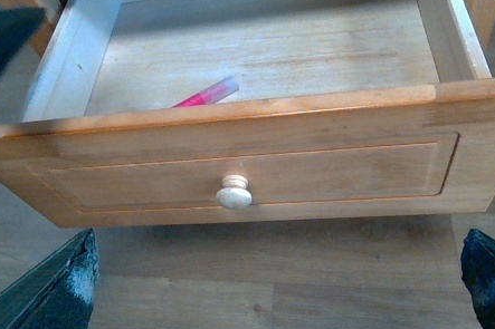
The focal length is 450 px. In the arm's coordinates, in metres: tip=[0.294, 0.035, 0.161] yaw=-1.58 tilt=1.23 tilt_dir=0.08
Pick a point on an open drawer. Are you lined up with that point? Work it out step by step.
Open drawer: pixel (346, 163)
Where the gripper would land, going straight down: below the picture
Offset right in the picture: about 0.030 m
Offset up in the picture: about 0.127 m
Picture right, in the arm's axes = (cos(yaw), sin(yaw)) = (cos(-1.58), sin(-1.58)) = (-0.009, -1.000)
Picture up, in the arm's axes = (-sin(yaw), cos(yaw)) = (1.000, -0.009)
Move = offset right * picture right + offset up * picture up = 0.030 * (-0.009, -1.000) + 0.127 * (1.000, -0.009) = (0.127, -0.031) m
New position = tip + move = (0.294, 0.035) + (0.127, -0.031) = (0.421, 0.004) m
Length of the move = sqrt(0.127^2 + (-0.031)^2) = 0.131 m
Lined up (within 0.02 m)? 0.131 >= 0.02, so no
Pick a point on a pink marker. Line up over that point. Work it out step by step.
Pink marker: pixel (207, 95)
Where the gripper would land, going straight down: below the picture
Offset right in the picture: about -0.077 m
Offset up in the picture: about 0.235 m
Picture right, in the arm's axes = (cos(yaw), sin(yaw)) = (cos(-1.58), sin(-1.58)) = (-0.009, -1.000)
Picture up, in the arm's axes = (-sin(yaw), cos(yaw)) = (1.000, -0.009)
Move = offset right * picture right + offset up * picture up = -0.077 * (-0.009, -1.000) + 0.235 * (1.000, -0.009) = (0.236, 0.075) m
New position = tip + move = (0.294, 0.035) + (0.236, 0.075) = (0.530, 0.110) m
Length of the move = sqrt(0.236^2 + 0.075^2) = 0.248 m
Lined up before the move (within 0.02 m)? 0.248 >= 0.02, so no
